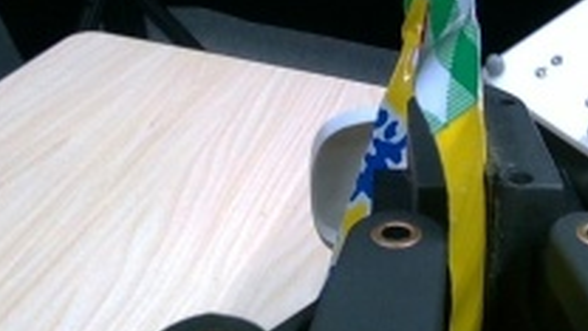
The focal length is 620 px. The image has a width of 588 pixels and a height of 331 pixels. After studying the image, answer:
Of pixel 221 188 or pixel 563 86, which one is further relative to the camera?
pixel 221 188

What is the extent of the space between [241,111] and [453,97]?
0.506 metres

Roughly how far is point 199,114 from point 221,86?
0.156ft

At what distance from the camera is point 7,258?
1.523 feet

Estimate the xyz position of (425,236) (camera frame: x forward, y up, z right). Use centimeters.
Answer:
(7.2, -0.8, 1.6)

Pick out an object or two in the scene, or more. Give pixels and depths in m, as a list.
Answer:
- pouch (448, 108): 0.082 m

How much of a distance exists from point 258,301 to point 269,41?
5.231 ft

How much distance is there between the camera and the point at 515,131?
0.090 metres

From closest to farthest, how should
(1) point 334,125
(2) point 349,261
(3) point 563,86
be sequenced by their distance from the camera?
(2) point 349,261, (3) point 563,86, (1) point 334,125

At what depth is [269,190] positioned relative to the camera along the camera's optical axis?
499mm

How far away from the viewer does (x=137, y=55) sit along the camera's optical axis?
666mm

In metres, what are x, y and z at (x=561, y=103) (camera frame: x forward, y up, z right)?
(0.181, 0.019, 0.084)

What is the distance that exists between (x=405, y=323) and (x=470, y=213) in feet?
0.089

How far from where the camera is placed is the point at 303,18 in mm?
1699

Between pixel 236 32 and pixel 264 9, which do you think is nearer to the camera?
pixel 264 9

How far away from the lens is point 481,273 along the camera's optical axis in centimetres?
8.2

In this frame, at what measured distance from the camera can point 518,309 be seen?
0.081 metres

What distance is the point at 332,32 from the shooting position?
1695 millimetres
